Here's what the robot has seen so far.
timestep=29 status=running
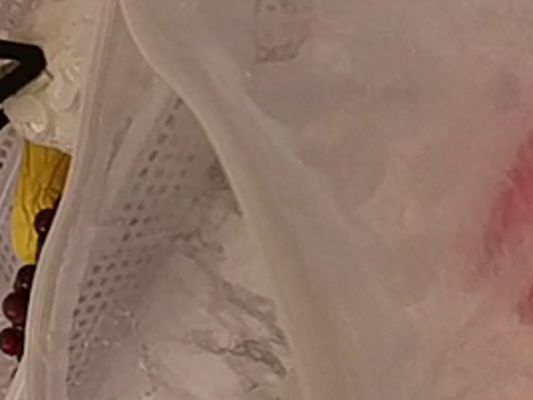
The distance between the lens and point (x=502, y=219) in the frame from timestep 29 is twenty-six centimetres.
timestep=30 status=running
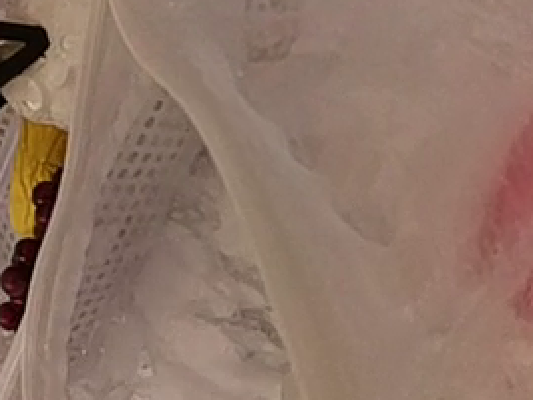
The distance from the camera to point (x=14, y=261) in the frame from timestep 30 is forty-five centimetres.
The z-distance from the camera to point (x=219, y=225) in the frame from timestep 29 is forty-two centimetres.
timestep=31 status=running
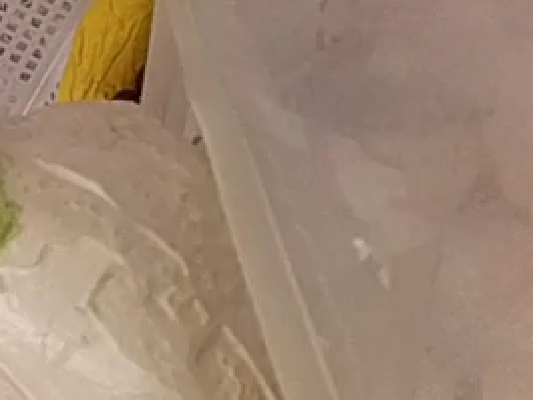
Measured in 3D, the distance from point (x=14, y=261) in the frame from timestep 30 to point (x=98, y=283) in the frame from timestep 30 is seven centimetres.
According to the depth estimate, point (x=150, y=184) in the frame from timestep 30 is forty centimetres from the camera.
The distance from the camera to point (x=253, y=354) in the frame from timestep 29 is forty centimetres.
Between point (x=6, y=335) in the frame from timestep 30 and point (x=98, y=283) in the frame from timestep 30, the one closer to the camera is point (x=98, y=283) in the frame from timestep 30.
